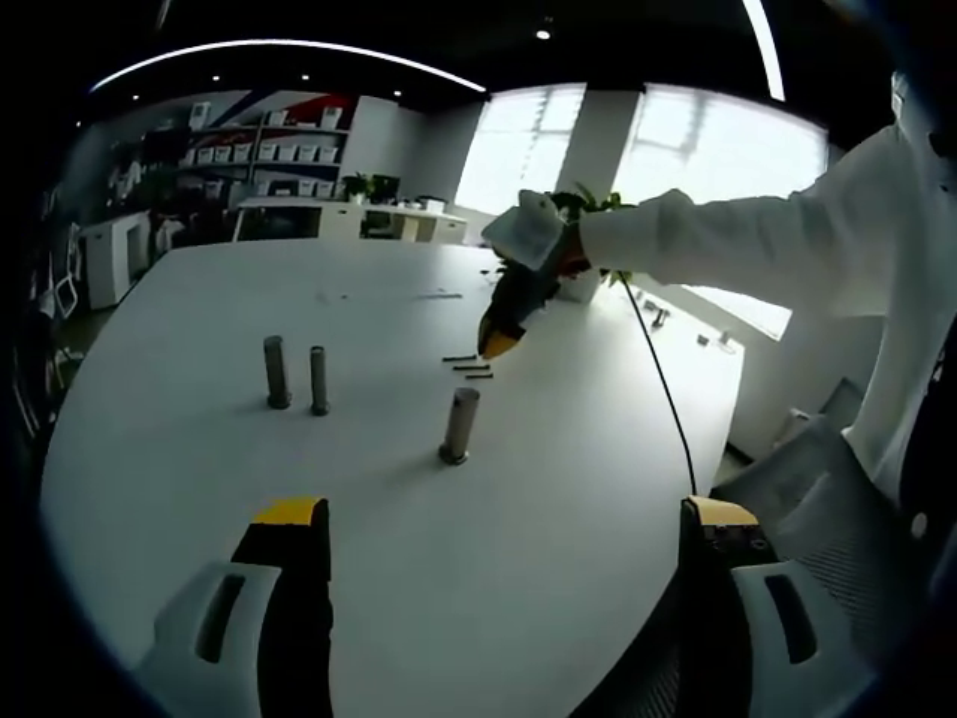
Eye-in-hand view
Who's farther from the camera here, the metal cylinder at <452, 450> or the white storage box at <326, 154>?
white storage box

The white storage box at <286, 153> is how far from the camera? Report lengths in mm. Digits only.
3117

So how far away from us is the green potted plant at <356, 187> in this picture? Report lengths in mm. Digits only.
2657

